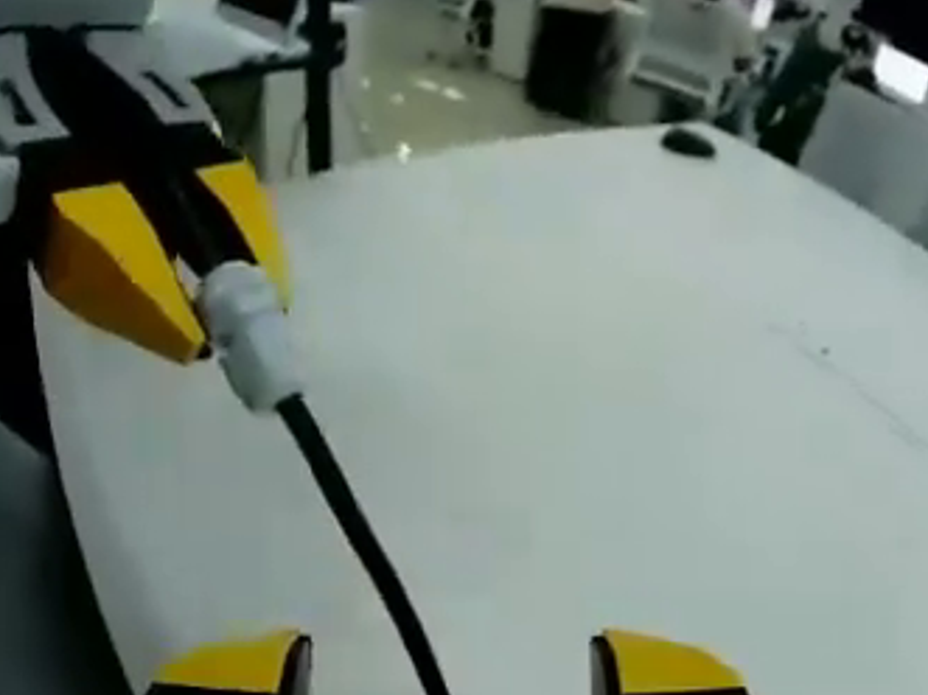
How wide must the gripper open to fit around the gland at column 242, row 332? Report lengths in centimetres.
1.9 cm
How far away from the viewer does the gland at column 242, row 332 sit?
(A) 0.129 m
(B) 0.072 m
A
